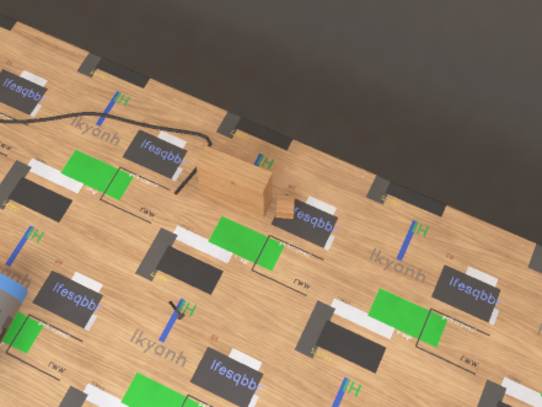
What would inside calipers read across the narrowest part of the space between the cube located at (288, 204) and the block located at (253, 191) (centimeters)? 0.6
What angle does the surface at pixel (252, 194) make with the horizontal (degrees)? 90
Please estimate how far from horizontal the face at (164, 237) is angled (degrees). 0
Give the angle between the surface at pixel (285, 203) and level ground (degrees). 0
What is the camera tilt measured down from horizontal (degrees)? 68
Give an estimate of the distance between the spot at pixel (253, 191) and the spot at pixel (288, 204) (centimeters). 6.6
